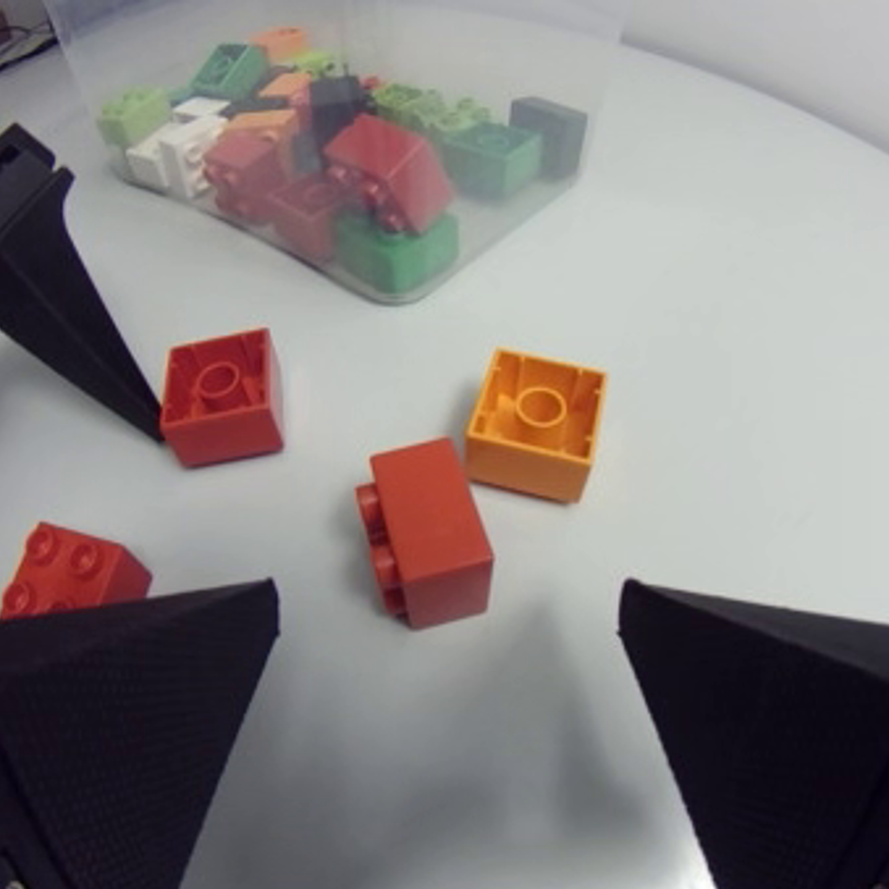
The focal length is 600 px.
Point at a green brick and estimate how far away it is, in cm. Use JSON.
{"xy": [394, 260], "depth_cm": 18.8}
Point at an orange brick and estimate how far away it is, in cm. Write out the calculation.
Location: (536, 418)
Edges: (519, 488), (549, 361)
Size in pixels = sqrt((549 - 519)^2 + (488 - 361)^2) = 130 px
Real size: about 3.6 cm
Depth = focal length * real size / size in pixels = 600 * 3.6 / 130 = 16.6 cm
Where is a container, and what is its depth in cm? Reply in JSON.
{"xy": [365, 127], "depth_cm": 14.6}
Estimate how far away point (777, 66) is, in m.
0.372
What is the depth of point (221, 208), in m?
0.234
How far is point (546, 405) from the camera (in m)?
0.157
